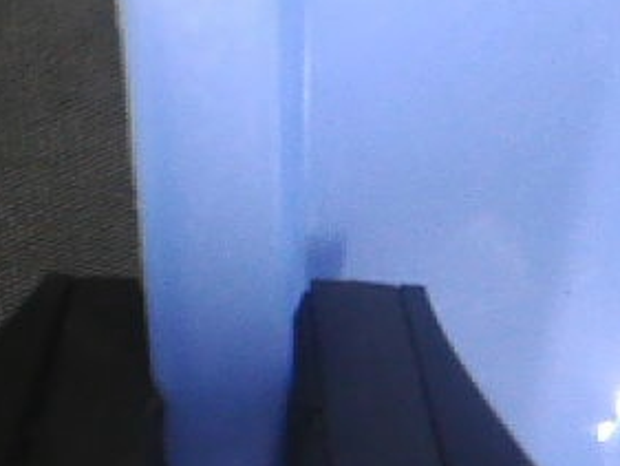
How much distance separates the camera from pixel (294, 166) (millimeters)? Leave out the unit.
108
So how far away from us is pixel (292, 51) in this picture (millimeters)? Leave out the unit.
144
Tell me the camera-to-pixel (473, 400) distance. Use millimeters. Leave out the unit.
94
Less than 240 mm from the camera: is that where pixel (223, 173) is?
Yes
